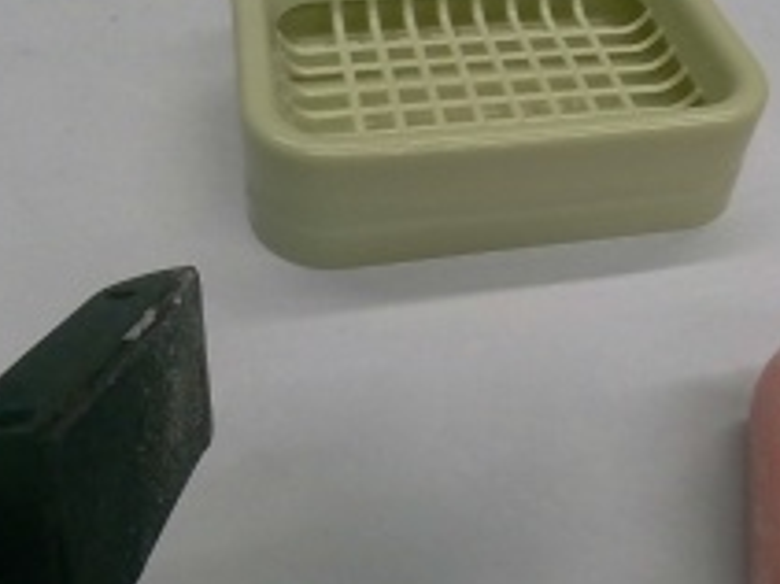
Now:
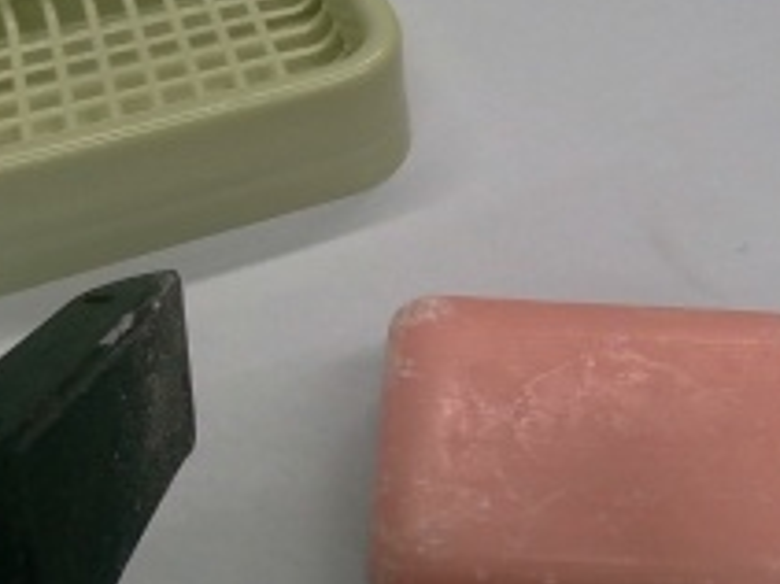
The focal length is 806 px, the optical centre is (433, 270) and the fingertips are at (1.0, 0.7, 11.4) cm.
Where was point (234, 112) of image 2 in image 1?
[600, 137]
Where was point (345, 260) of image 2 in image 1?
[676, 291]
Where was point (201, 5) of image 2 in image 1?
[545, 30]
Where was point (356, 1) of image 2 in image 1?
[719, 55]
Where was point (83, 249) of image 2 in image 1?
[437, 237]
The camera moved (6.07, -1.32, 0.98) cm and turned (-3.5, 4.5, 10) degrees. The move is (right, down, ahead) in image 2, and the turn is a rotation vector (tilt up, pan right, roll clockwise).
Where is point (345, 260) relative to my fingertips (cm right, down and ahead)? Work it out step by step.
In image 1: (676, 291)
Lens distortion: small
Corrected for the turn = (676, 291) rotated by (3.5, -4.5, -10) degrees = (605, 206)
Shift in x = 605 - 345 = 260 px
Pixels from centre = 605 - 433 = 172 px
Depth = (focal length * move right - pixels from centre * move ahead) / shift = (806 * 6.07 - 172 * 0.98) / 260 = (4892.42 - 168.56) / 260 = 4723.86 / 260 = 18.2 cm
Right of the camera = (x - centre x) * depth / focal length = (345 - 433) * 18.2 / 806 = -2.0 cm
Down from the camera = (y - centre y) * depth / focal length = (260 - 270) * 18.2 / 806 = -0.2 cm
Offset = (right, down, depth) - fingertips = (-2.0, -0.2, 18.2) - (1.0, 0.7, 11.4) = (-3.0, -0.9, 6.8) cm
Would closing now pinch that exact spot? no
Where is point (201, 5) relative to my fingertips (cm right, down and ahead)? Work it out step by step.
In image 1: (545, 30)
Lens distortion: small
Corrected for the turn = (545, 30) rotated by (3.5, -4.5, -10) degrees = (435, -34)
Shift in x = 435 - 201 = 234 px
Pixels from centre = 435 - 433 = 2 px
Depth = (focal length * move right - pixels from centre * move ahead) / shift = (806 * 6.07 - 2 * 0.98) / 234 = (4892.42 - 1.96) / 234 = 4890.46 / 234 = 20.9 cm
Right of the camera = (x - centre x) * depth / focal length = (201 - 433) * 20.9 / 806 = -6.0 cm
Down from the camera = (y - centre y) * depth / focal length = (5 - 270) * 20.9 / 806 = -6.9 cm
Offset = (right, down, depth) - fingertips = (-6.0, -6.9, 20.9) - (1.0, 0.7, 11.4) = (-7.0, -7.6, 9.5) cm
Would closing now pinch that exact spot? no
